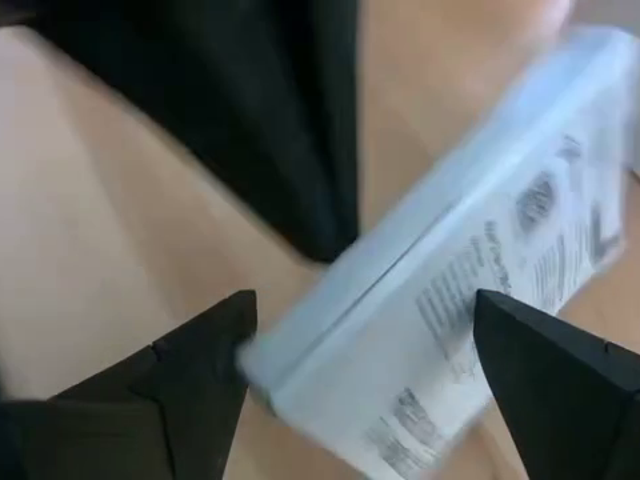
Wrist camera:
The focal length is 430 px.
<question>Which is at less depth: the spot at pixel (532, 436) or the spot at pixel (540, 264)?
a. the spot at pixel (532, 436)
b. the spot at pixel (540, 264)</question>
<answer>a. the spot at pixel (532, 436)</answer>
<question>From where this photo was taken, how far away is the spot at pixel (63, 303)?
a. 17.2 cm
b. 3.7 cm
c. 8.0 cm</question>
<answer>a. 17.2 cm</answer>
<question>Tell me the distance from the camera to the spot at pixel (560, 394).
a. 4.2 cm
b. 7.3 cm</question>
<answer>b. 7.3 cm</answer>
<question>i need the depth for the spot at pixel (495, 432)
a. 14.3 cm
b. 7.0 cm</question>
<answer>a. 14.3 cm</answer>
